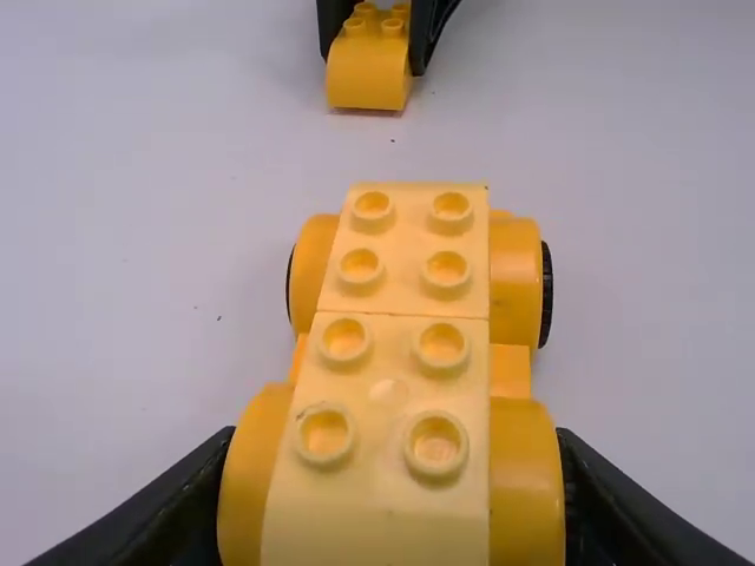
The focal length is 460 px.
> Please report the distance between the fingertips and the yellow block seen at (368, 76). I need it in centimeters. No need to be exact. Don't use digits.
Fourteen centimetres.
